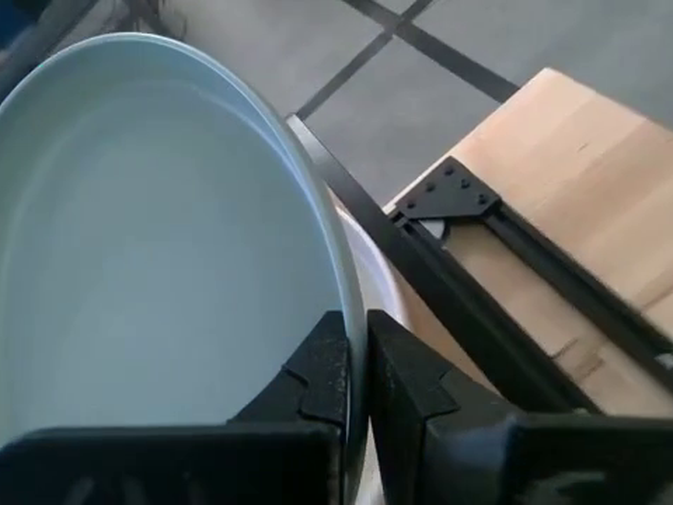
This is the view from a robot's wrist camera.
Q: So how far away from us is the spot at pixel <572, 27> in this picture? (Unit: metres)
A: Approx. 1.464 metres
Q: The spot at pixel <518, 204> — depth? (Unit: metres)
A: Approx. 0.365 metres
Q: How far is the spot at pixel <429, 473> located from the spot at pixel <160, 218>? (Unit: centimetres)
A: Approx. 12.3 centimetres
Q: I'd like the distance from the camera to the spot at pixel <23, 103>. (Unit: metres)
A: Approx. 0.159 metres
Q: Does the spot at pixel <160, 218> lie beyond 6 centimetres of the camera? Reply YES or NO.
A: YES
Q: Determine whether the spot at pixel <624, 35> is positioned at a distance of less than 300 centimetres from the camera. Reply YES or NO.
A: YES
